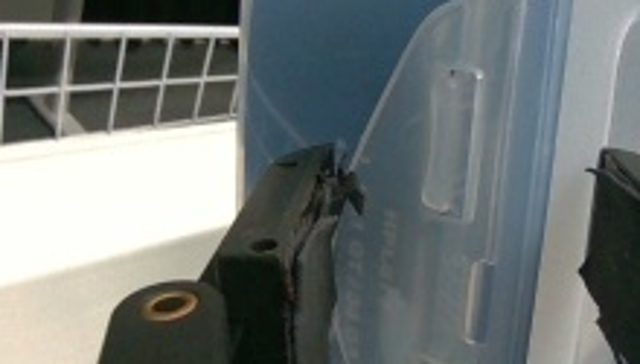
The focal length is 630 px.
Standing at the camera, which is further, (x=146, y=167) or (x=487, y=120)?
(x=146, y=167)

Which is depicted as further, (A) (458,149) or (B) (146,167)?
(B) (146,167)

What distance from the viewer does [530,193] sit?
9.2cm

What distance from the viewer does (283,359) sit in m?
0.079

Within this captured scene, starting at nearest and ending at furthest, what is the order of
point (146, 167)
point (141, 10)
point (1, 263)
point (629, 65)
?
point (629, 65), point (1, 263), point (146, 167), point (141, 10)

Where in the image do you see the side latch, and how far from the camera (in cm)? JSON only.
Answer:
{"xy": [440, 251], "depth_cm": 10.3}

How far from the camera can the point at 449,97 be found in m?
0.097

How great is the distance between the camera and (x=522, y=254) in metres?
0.095

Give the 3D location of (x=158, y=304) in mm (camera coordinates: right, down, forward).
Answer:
(-18, 14, 75)

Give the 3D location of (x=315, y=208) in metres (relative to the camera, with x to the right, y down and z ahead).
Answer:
(0.000, 0.004, 0.094)

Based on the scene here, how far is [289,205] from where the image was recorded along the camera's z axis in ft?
0.294

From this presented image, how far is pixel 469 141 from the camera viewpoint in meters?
0.096

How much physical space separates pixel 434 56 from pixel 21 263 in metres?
0.186

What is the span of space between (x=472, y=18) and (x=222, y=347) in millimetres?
59

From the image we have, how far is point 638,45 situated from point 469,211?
2.98 inches

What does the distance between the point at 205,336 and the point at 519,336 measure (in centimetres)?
5.3

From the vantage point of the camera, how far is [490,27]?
0.091 m

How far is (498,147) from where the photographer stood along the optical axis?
9.2cm
